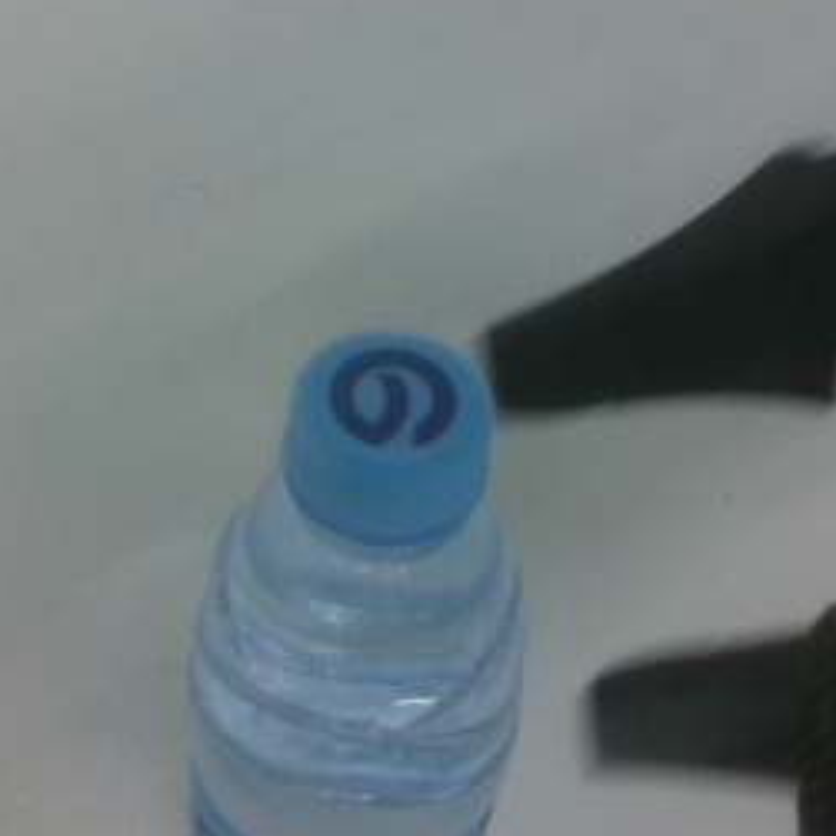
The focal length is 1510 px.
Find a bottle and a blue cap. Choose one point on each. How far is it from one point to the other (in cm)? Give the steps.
Bottle: pixel (358, 644), depth ~ 25.0 cm
Blue cap: pixel (394, 408), depth ~ 22.7 cm
Offset in the image plane ~ 4.0 cm
Depth offset = 25.0 - 22.7 = 2.3 cm
Straight-line distance = sqrt(offset in the image plane**2 + depth offset**2) = sqrt(4.0**2 + 2.3**2) = 4.6 cm
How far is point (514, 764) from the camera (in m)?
0.364
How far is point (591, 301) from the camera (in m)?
0.275
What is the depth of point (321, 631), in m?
0.250
